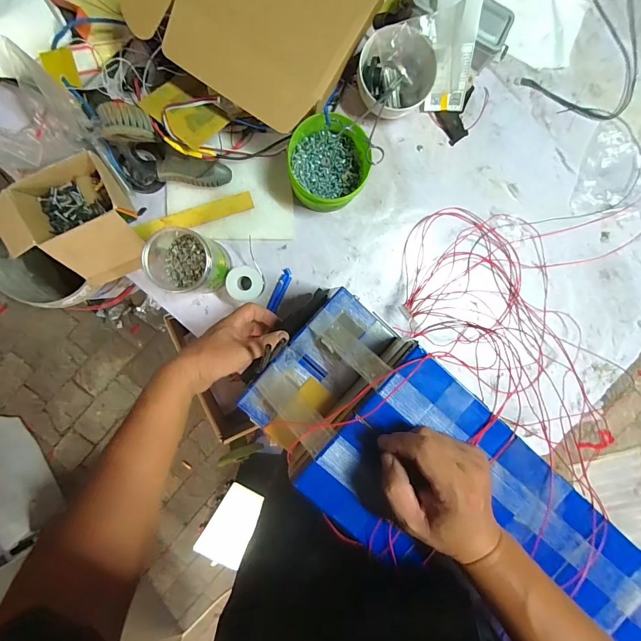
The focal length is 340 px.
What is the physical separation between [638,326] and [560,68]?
45.6cm

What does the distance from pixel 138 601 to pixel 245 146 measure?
1.55 meters

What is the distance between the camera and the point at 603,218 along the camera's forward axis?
0.59 meters

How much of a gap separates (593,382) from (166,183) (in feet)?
2.60

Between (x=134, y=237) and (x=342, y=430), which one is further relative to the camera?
(x=134, y=237)

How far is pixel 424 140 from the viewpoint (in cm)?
56.2

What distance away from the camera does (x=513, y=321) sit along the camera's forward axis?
1.921ft

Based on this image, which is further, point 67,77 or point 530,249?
point 530,249

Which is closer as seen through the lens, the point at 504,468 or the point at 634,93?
the point at 504,468

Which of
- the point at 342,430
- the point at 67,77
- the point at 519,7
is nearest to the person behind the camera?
the point at 342,430

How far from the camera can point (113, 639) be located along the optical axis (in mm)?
294

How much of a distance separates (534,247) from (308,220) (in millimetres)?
385

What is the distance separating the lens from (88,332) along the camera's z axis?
123.4 centimetres

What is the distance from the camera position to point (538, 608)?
28.6 centimetres

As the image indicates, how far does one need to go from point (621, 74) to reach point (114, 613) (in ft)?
3.22

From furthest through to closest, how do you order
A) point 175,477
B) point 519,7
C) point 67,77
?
point 175,477 → point 519,7 → point 67,77

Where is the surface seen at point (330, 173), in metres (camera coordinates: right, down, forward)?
(0.016, -0.224, 0.522)

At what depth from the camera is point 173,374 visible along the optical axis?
1.279ft

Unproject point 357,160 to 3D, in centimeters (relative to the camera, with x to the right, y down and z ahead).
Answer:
(5.5, -24.2, 51.8)

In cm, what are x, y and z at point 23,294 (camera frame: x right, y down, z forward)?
(-82.3, -7.2, 95.1)

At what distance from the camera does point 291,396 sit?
0.40 metres

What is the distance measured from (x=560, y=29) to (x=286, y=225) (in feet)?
1.79

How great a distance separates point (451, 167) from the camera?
0.57 metres
